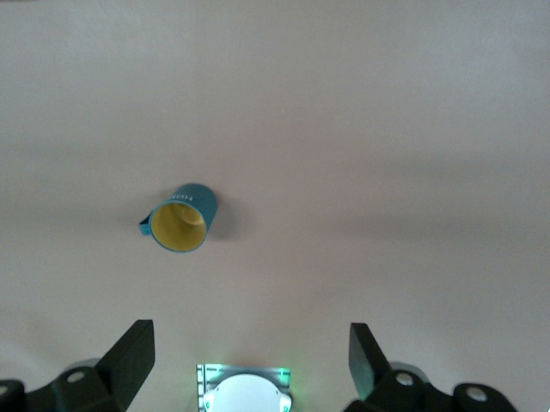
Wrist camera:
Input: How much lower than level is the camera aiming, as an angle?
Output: 69 deg
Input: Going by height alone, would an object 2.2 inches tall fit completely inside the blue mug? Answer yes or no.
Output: yes
